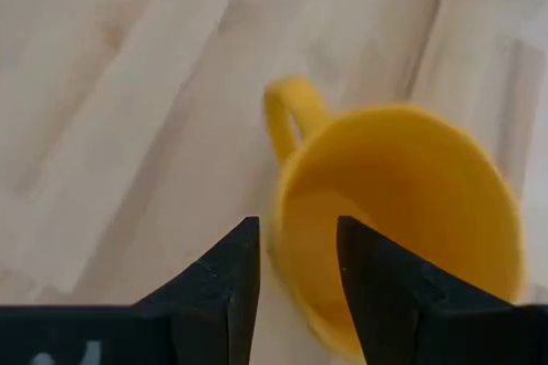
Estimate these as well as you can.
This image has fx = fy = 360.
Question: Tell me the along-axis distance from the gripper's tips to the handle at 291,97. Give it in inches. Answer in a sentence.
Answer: It's 2.1 inches.

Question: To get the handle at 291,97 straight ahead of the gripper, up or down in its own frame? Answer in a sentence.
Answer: It's up in the gripper's frame.

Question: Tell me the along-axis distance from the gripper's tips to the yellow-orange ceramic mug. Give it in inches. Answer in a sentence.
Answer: It's 2.3 inches.

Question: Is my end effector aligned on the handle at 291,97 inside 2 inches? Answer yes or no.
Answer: Yes

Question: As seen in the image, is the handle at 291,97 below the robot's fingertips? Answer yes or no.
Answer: No.

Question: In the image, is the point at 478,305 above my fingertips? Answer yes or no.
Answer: No.

